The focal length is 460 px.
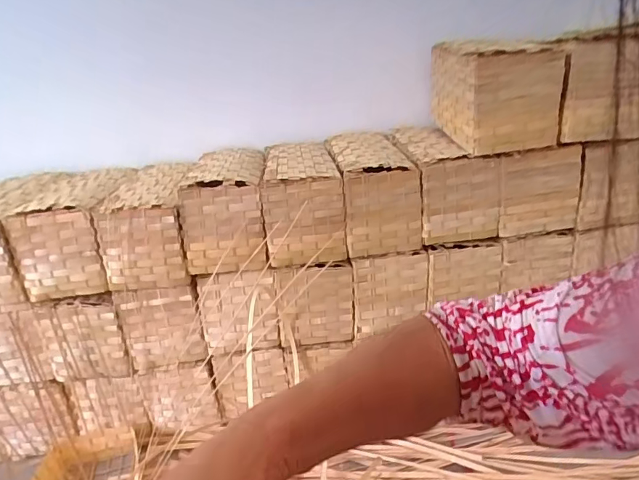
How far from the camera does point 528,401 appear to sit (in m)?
0.32

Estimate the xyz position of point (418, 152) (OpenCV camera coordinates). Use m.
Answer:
(0.237, -0.210, 1.100)

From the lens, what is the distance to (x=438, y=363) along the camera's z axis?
320 millimetres

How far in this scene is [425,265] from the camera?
1.12 m

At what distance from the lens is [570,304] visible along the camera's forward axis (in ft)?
0.94

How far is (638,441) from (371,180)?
30.46 inches

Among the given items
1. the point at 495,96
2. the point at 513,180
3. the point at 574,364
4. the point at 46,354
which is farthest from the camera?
the point at 46,354

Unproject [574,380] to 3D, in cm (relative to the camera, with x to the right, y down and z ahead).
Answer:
(15.8, 8.7, 28.3)

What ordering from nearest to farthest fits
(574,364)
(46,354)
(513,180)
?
(574,364) < (513,180) < (46,354)

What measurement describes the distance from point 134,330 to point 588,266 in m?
1.12

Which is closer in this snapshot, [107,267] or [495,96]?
[495,96]

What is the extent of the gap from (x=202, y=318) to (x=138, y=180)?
1.429 feet

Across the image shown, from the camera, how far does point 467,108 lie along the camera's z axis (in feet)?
3.19

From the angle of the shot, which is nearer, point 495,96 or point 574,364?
point 574,364

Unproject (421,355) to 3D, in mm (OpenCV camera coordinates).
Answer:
(71, 80, 320)

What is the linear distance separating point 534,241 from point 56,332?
1.16 meters

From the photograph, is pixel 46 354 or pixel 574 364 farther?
pixel 46 354

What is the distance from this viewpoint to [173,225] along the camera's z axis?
105.2cm

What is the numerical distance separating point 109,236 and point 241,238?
30.0 cm

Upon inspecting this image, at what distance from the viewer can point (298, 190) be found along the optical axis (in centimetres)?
103.7

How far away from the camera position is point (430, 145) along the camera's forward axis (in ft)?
3.67

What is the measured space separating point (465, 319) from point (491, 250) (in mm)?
821

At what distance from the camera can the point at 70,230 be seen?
103.7 cm
